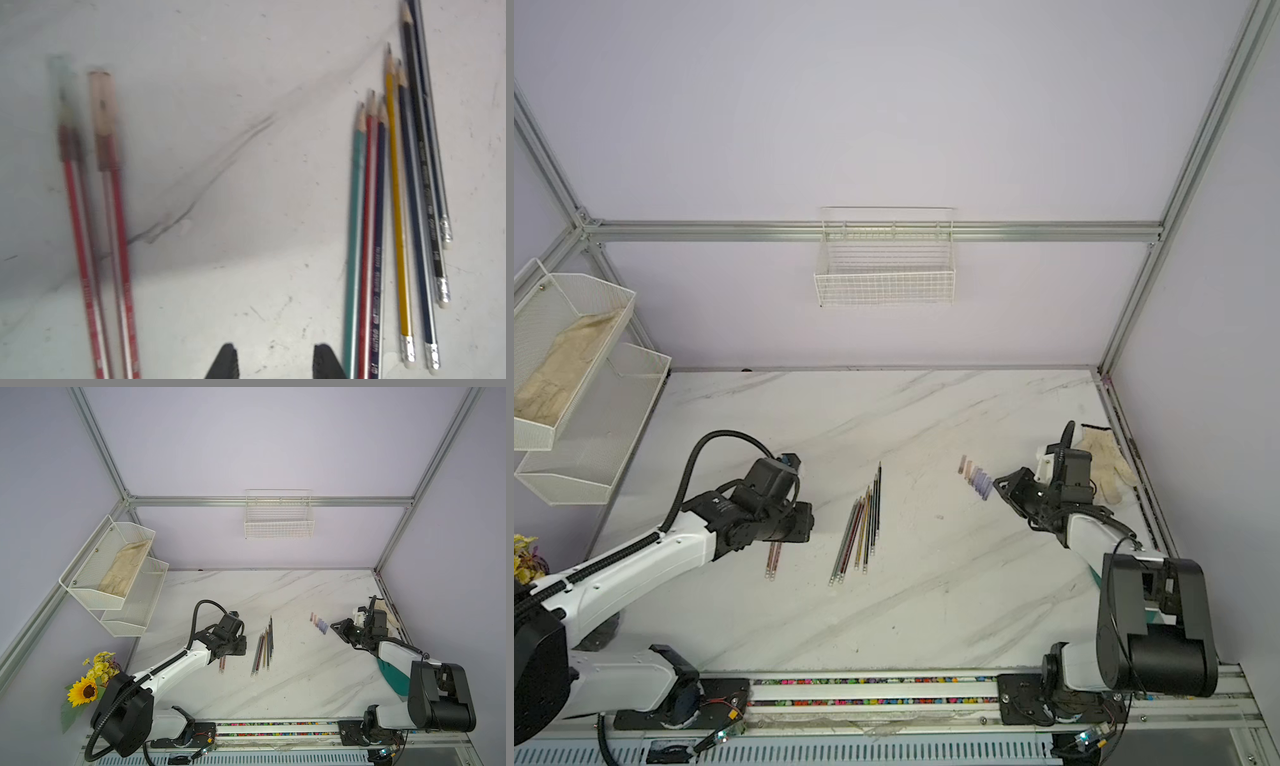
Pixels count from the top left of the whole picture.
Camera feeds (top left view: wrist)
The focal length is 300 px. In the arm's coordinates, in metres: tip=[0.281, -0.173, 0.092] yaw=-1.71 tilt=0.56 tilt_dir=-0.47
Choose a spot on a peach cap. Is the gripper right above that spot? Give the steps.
Peach cap: pixel (100, 97)
Going straight down, the gripper lands at: (252, 293)
Gap right in the picture ≈ -0.080 m
Gap up in the picture ≈ 0.100 m
Picture right, in the arm's axes = (cos(yaw), sin(yaw)) = (cos(-1.71), sin(-1.71)) = (-0.139, -0.990)
Picture up, in the arm's axes = (-sin(yaw), cos(yaw)) = (0.990, -0.139)
Move = gap right × picture right + gap up × picture up = -0.080 × (-0.139, -0.990) + 0.100 × (0.990, -0.139) = (0.110, 0.065) m
Goal = tip + move = (0.281, -0.173) + (0.110, 0.065) = (0.391, -0.108) m
Distance to move = √(0.110² + 0.065²) = 0.128 m
Lined up (within 0.02 m)? 0.128 ≥ 0.02, so no
